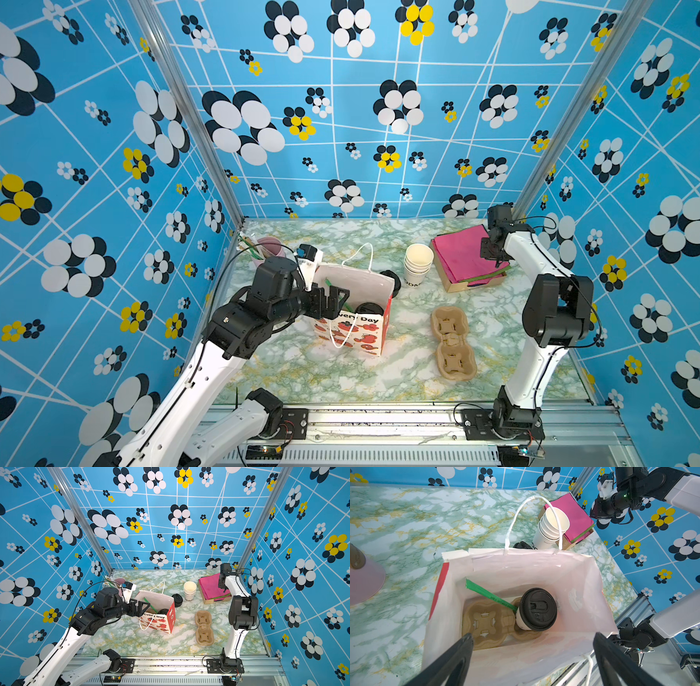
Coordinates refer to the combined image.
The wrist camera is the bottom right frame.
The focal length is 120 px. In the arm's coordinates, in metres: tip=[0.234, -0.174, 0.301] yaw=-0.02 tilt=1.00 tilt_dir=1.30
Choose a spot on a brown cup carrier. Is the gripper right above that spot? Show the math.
Brown cup carrier: at (486, 620)
Where the gripper would land: (493, 638)
Gap right in the picture ≈ -0.021 m
Gap up in the picture ≈ 0.041 m
Picture right, in the arm's axes = (cos(yaw), sin(yaw)) = (cos(-0.02), sin(-0.02)) = (1.000, -0.020)
Picture up, in the arm's axes = (-sin(yaw), cos(yaw)) = (0.020, 1.000)
Move = gap right · picture right + gap up · picture up = -0.021 · (1.000, -0.020) + 0.041 · (0.020, 1.000) = (-0.020, 0.041) m
Target = tip + move = (0.234, -0.174) + (-0.020, 0.041) = (0.214, -0.133) m
Length of the move = √((-0.020)² + 0.041²) = 0.046 m
Lined up (within 0.02 m)? 0.046 ≥ 0.02, so no
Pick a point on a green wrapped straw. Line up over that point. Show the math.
Green wrapped straw: at (489, 596)
Where the gripper would land: (493, 638)
Gap right in the picture ≈ -0.027 m
Gap up in the picture ≈ 0.068 m
Picture right, in the arm's axes = (cos(yaw), sin(yaw)) = (cos(-0.02), sin(-0.02)) = (1.000, -0.020)
Picture up, in the arm's axes = (-sin(yaw), cos(yaw)) = (0.020, 1.000)
Move = gap right · picture right + gap up · picture up = -0.027 · (1.000, -0.020) + 0.068 · (0.020, 1.000) = (-0.026, 0.069) m
Target = tip + move = (0.234, -0.174) + (-0.026, 0.069) = (0.208, -0.105) m
Length of the move = √((-0.026)² + 0.069²) = 0.074 m
Lined up to begin with (within 0.02 m)? 0.074 ≥ 0.02, so no
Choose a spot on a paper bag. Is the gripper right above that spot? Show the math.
Paper bag: at (520, 569)
Where the gripper would land: (493, 638)
Gap right in the picture ≈ 0.013 m
Gap up in the picture ≈ 0.098 m
Picture right, in the arm's axes = (cos(yaw), sin(yaw)) = (cos(-0.02), sin(-0.02)) = (1.000, -0.020)
Picture up, in the arm's axes = (-sin(yaw), cos(yaw)) = (0.020, 1.000)
Move = gap right · picture right + gap up · picture up = 0.013 · (1.000, -0.020) + 0.098 · (0.020, 1.000) = (0.015, 0.098) m
Target = tip + move = (0.234, -0.174) + (0.015, 0.098) = (0.249, -0.076) m
Length of the move = √(0.015² + 0.098²) = 0.099 m
Lined up (within 0.02 m)? 0.099 ≥ 0.02, so no
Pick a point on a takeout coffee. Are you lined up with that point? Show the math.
Takeout coffee: at (536, 608)
Where the gripper would land: (493, 638)
Gap right in the picture ≈ 0.068 m
Gap up in the picture ≈ 0.052 m
Picture right, in the arm's axes = (cos(yaw), sin(yaw)) = (cos(-0.02), sin(-0.02)) = (1.000, -0.020)
Picture up, in the arm's axes = (-sin(yaw), cos(yaw)) = (0.020, 1.000)
Move = gap right · picture right + gap up · picture up = 0.068 · (1.000, -0.020) + 0.052 · (0.020, 1.000) = (0.069, 0.051) m
Target = tip + move = (0.234, -0.174) + (0.069, 0.051) = (0.303, -0.123) m
Length of the move = √(0.069² + 0.051²) = 0.086 m
Lined up (within 0.02 m)? 0.086 ≥ 0.02, so no
